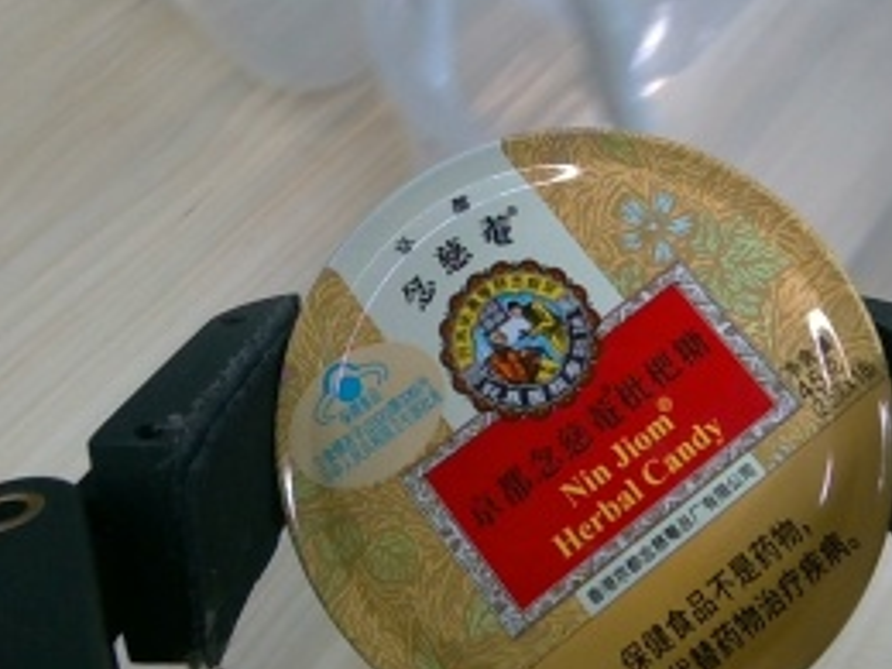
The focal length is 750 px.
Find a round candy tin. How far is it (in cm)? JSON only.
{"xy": [588, 409], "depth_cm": 7.9}
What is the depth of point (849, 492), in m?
0.08
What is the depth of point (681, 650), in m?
0.07
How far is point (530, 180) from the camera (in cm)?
8.3
